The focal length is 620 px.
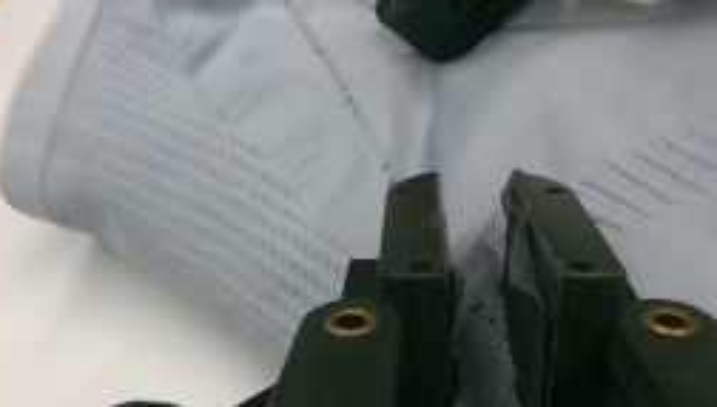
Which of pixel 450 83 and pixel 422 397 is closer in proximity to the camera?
pixel 422 397

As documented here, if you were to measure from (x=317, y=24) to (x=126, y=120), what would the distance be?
60mm

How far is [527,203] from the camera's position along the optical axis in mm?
92

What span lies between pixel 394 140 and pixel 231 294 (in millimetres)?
52

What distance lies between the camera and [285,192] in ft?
0.435

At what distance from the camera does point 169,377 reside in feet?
0.513

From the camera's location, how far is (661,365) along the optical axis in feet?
0.201

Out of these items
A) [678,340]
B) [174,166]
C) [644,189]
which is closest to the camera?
[678,340]

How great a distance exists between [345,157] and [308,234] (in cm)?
2.6

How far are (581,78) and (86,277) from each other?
148mm

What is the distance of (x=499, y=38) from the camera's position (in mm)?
171

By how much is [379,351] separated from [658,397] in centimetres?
3.0

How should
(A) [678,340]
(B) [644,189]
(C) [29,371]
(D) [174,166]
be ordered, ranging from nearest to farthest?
(A) [678,340], (B) [644,189], (D) [174,166], (C) [29,371]

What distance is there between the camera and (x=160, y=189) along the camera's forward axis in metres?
0.148

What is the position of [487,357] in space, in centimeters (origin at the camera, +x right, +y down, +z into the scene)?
(2.0, 2.4, 9.4)

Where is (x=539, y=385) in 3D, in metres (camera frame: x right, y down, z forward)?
(0.025, 0.025, 0.080)

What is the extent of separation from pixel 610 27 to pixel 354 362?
13.7 cm

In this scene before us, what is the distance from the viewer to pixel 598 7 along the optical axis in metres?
0.171

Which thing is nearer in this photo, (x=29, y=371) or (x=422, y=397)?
(x=422, y=397)

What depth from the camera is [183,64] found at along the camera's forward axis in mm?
170

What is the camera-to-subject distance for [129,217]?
15.1 centimetres

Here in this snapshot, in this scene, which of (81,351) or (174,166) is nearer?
(174,166)

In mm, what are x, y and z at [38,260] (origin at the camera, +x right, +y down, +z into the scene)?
(-94, 17, 195)
